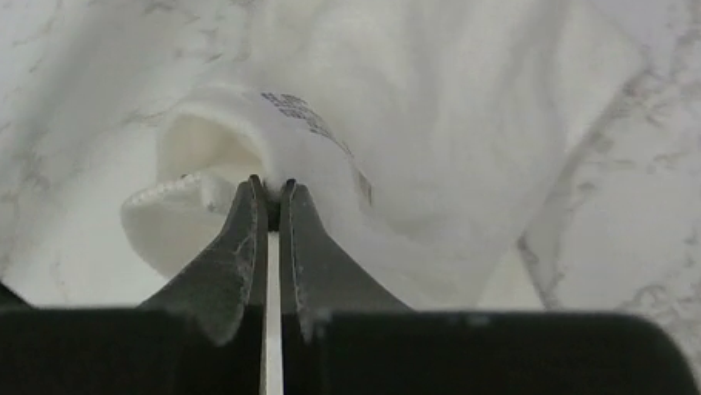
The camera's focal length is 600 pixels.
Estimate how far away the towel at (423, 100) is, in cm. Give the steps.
True size: about 23.1 cm
Edges: (252, 26), (564, 162)
Size in pixels = sqrt((564 - 252)^2 + (162 - 26)^2) = 340 px
Distance = focal length * true size / size in pixels = 600 * 23.1 / 340 = 40.8 cm
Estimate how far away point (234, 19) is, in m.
0.457
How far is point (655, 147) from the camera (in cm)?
36.6
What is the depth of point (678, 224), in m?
0.350
